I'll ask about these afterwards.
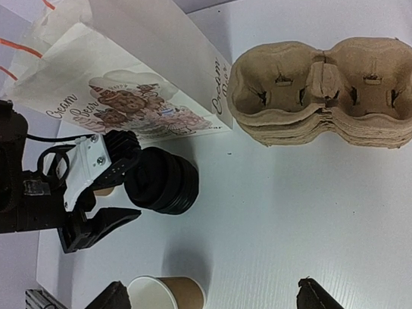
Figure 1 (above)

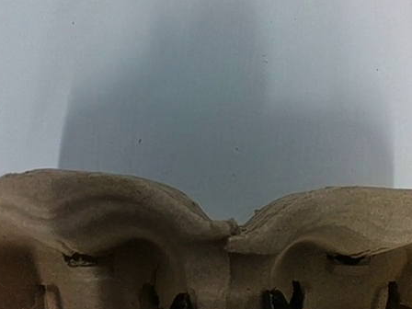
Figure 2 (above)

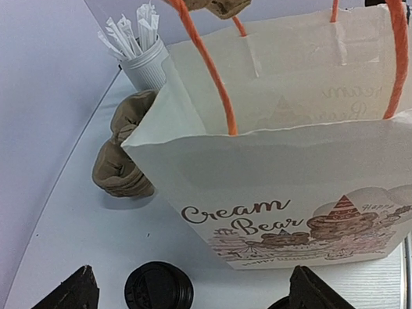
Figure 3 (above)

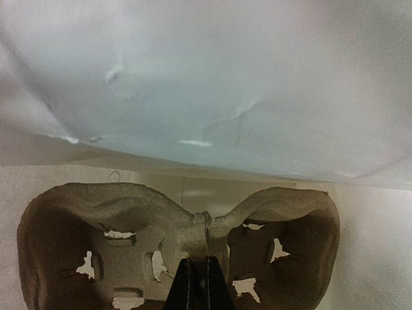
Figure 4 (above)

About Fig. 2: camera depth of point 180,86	20 centimetres.
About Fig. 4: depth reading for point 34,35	14 centimetres.
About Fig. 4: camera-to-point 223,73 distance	17 centimetres.
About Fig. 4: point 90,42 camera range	15 centimetres.
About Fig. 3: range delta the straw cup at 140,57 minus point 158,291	17 centimetres.
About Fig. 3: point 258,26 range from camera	20 centimetres.
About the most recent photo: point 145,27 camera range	15 centimetres.
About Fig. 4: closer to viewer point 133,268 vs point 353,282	Point 133,268.
